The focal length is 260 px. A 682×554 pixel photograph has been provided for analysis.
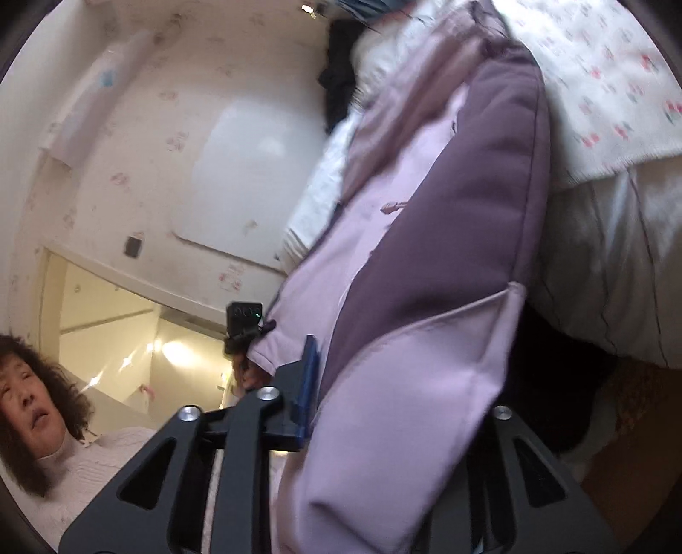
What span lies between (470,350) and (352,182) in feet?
1.603

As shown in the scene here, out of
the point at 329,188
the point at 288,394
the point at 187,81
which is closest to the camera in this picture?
the point at 288,394

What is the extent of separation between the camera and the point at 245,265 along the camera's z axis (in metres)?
1.042

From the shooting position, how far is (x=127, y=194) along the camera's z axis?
871 millimetres

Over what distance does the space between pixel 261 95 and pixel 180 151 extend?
481 millimetres

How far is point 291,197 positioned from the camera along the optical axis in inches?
42.49

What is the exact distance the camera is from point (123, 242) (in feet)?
2.878

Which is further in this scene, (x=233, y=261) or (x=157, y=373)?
(x=157, y=373)

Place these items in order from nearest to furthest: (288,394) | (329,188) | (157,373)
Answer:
(288,394) < (329,188) < (157,373)

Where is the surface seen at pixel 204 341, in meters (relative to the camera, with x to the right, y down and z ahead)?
(-1.991, 0.933, 3.431)

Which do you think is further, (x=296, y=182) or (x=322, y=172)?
(x=296, y=182)

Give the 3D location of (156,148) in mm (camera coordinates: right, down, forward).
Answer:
(-869, -621, 903)

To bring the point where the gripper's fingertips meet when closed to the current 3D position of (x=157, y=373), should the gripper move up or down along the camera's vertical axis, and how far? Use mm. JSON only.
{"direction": "down", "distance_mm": 1493}

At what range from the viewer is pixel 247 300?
41.29 inches

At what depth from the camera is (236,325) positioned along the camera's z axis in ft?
1.592

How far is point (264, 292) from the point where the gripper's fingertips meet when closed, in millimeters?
987

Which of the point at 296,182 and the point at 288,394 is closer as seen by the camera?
the point at 288,394

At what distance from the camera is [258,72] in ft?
3.340

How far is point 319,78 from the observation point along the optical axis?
986mm

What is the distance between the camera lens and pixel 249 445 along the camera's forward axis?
5.3 centimetres

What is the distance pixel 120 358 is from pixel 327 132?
357.3cm

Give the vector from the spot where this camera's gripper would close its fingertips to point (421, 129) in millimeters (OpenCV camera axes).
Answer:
(115, -246, 181)

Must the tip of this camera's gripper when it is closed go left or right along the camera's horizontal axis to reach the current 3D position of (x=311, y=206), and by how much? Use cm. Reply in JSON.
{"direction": "left", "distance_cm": 8.2}

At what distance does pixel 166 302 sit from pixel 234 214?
0.486 metres

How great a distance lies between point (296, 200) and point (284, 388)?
108.2 cm

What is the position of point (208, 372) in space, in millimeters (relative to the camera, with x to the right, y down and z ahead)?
(-1998, 1436, 3447)

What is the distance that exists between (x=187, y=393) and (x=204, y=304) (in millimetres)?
3434
